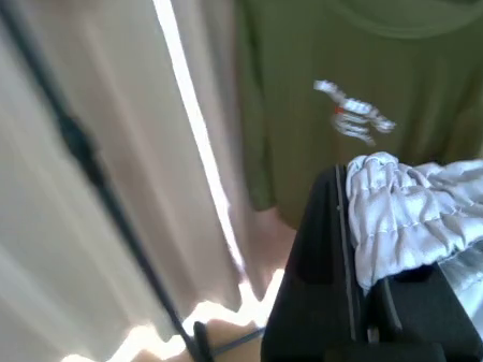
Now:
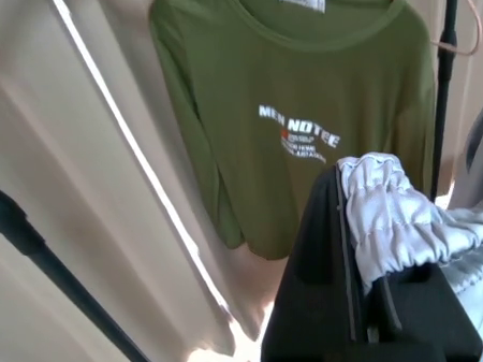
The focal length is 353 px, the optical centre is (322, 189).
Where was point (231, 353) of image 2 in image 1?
[236, 310]
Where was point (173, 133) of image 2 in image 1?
[228, 92]
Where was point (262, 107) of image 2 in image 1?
[324, 82]
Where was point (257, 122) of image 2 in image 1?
[313, 96]
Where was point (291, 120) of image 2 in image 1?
[350, 100]
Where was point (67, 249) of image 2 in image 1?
hidden
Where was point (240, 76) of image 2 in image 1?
[308, 48]
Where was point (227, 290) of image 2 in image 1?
[246, 249]
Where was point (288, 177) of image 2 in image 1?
[332, 153]
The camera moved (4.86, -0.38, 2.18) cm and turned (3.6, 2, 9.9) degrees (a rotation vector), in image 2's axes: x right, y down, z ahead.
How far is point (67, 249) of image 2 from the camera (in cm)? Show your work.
Match in image 1: hidden, so can't triangulate
Estimated depth ≈ 65.7 cm
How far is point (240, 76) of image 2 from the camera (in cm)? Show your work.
Match in image 1: (308, 48)
Lens distortion: small
Corrected for the turn = (308, 48) rotated by (-3.6, -2, -9.9) degrees = (274, 78)
Shift in x = 274 − 240 = 34 px
Pixels from centre = 274 − 322 = -48 px
Depth = (focal length × move right − pixels from centre × move ahead) ÷ shift = (353 × 4.86 − (-48) × 2.18) ÷ 34 = (1715.58 − (-104.64)) ÷ 34 = 1820.22 ÷ 34 = 53.5 cm
